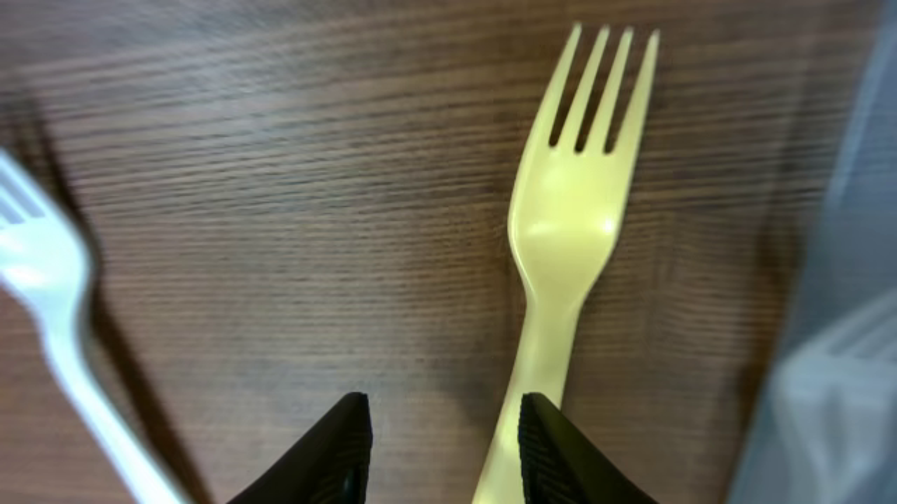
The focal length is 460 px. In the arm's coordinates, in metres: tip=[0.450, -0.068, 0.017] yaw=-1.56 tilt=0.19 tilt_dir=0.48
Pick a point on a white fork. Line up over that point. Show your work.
White fork: at (45, 252)
Going straight down, the gripper lands at: (455, 349)
Gap right in the image ≈ -0.109 m
Gap up in the image ≈ 0.025 m
Image right, in the arm's axes = (cos(yaw), sin(yaw)) = (cos(-1.56), sin(-1.56)) = (0.011, -1.000)
Image up, in the arm's axes = (-sin(yaw), cos(yaw)) = (1.000, 0.011)
Move = gap right · image right + gap up · image up = -0.109 · (0.011, -1.000) + 0.025 · (1.000, 0.011) = (0.024, 0.109) m
New position = tip + move = (0.450, -0.068) + (0.024, 0.109) = (0.474, 0.041) m
Distance to move = √(0.024² + 0.109²) = 0.112 m
Already lined up (within 0.02 m)? 0.112 ≥ 0.02, so no
